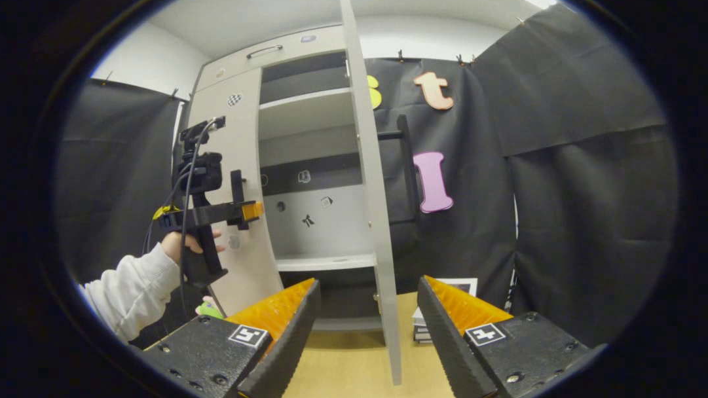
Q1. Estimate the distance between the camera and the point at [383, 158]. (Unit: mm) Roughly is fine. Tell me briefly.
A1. Close to 505 mm.

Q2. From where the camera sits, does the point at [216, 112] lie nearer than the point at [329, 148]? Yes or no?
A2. Yes.

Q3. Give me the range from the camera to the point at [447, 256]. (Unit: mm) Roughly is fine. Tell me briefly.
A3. I'd estimate 507 mm.

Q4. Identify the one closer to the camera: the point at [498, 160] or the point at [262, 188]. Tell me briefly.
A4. The point at [262, 188], it seems.

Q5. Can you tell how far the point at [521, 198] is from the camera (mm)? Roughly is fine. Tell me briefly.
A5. It's roughly 443 mm from the lens.

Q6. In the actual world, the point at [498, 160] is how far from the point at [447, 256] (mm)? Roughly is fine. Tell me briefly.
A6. Around 340 mm, point to point.

